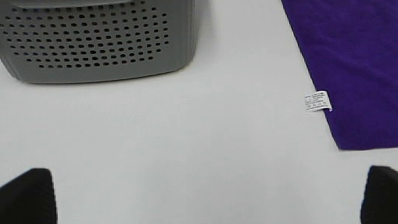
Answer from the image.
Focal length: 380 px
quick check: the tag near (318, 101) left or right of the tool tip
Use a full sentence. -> To grasp the tag near (318, 101), the jaws have to slide right.
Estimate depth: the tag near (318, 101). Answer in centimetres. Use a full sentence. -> The depth of the tag near (318, 101) is 45.5 centimetres.
